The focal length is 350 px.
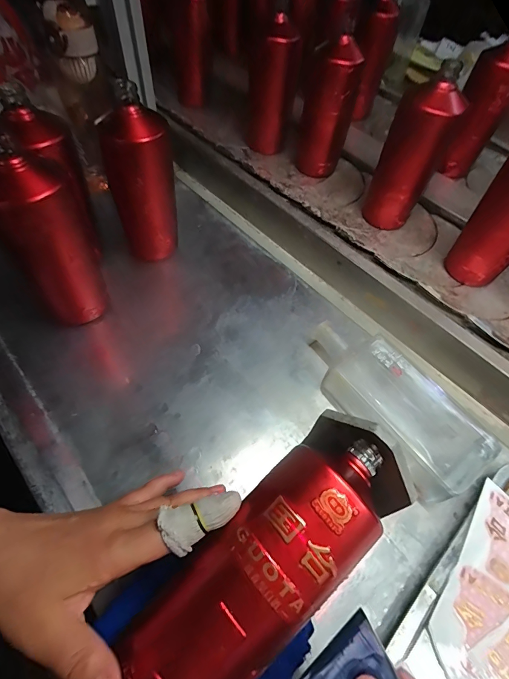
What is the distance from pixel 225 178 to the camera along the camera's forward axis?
26.32 inches

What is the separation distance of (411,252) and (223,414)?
0.401 meters

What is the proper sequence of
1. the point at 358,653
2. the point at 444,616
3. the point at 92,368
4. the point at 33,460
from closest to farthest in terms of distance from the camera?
the point at 358,653 → the point at 444,616 → the point at 33,460 → the point at 92,368

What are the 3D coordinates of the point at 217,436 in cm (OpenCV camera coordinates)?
(-4.0, 10.7, 38.6)

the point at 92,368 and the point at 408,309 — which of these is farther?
the point at 408,309

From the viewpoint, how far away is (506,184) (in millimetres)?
433

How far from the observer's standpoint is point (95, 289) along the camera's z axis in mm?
443

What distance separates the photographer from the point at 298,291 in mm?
528

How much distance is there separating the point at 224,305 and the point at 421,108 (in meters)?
0.366

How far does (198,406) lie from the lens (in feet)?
1.326

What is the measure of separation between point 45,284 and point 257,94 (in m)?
0.583

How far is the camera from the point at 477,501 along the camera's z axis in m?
0.348

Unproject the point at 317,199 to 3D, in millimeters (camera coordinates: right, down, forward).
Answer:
(112, -248, 619)

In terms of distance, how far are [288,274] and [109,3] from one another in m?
0.523

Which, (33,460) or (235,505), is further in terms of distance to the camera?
(33,460)

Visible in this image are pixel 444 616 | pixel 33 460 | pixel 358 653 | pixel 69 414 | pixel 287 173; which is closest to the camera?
pixel 358 653

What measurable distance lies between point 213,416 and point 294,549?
0.202 m

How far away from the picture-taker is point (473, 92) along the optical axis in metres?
0.598

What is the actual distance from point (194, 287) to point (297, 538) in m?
0.379

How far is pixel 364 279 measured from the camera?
0.506 metres

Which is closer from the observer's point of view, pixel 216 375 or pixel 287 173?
pixel 216 375

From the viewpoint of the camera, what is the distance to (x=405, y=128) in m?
0.479

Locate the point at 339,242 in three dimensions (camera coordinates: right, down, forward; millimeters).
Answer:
(133, -152, 547)
